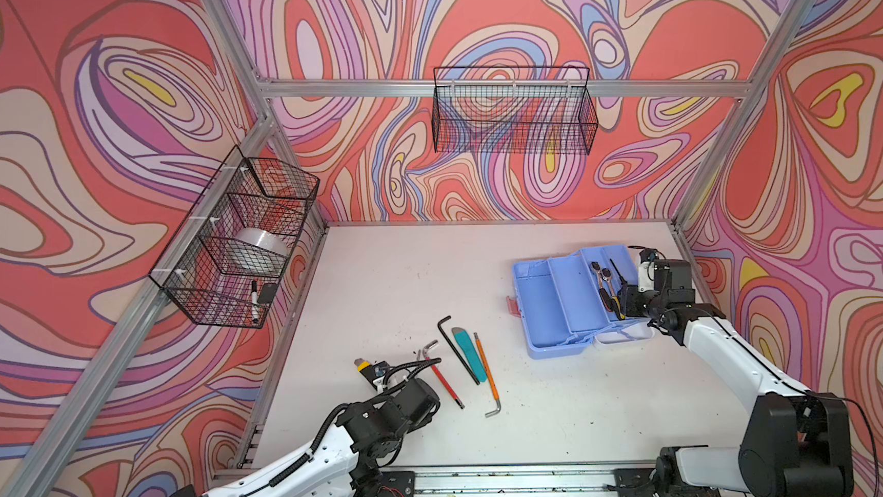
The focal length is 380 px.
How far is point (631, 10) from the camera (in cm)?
82.7
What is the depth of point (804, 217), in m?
0.788
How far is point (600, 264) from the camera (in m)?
0.983
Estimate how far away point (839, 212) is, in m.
0.710
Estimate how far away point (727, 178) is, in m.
1.054
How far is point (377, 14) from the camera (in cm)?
82.2
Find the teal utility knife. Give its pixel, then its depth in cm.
(467, 345), 95.5 cm
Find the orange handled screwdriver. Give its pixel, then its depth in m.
(480, 346), 0.952 m
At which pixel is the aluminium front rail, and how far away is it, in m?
(463, 490), 0.762 m
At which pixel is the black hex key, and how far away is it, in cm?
(440, 327), 98.8 cm
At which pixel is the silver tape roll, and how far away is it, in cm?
(260, 236), 75.5 cm
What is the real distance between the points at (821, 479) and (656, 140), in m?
0.875
